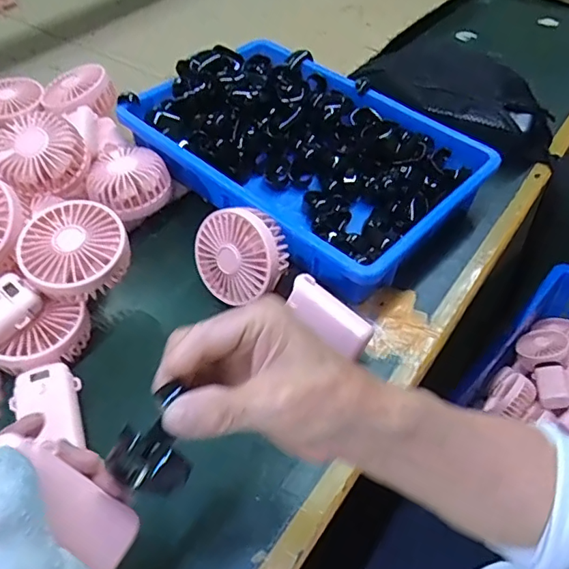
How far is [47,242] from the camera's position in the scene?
1.421 ft

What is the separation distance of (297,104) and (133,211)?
0.238m

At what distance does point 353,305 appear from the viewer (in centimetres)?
50.3

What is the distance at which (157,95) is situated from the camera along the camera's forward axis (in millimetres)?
598

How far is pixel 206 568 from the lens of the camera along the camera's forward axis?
37.1cm

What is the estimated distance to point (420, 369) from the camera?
1.489 ft

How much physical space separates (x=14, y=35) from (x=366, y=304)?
75.5 centimetres

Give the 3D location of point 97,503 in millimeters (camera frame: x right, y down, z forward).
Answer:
(-99, 116, 275)

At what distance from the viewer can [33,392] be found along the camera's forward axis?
40.4 centimetres

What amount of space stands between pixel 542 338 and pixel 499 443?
2.216 ft

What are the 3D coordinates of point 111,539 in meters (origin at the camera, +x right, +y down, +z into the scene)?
(-0.091, 0.134, 0.273)

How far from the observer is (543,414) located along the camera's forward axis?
0.805 metres

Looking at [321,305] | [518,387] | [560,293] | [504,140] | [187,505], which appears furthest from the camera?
[560,293]

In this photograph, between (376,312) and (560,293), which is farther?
(560,293)

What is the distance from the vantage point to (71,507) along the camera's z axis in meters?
0.265

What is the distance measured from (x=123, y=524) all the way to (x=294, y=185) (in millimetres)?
397

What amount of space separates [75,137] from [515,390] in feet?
2.405

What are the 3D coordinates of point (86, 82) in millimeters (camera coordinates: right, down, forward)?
(-239, -244, 627)

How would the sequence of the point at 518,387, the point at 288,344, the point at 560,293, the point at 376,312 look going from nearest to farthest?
1. the point at 288,344
2. the point at 376,312
3. the point at 518,387
4. the point at 560,293

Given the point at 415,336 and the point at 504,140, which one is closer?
the point at 415,336

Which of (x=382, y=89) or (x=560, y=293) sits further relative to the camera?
(x=560, y=293)

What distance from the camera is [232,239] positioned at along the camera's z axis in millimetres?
473

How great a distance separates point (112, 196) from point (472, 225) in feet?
1.276
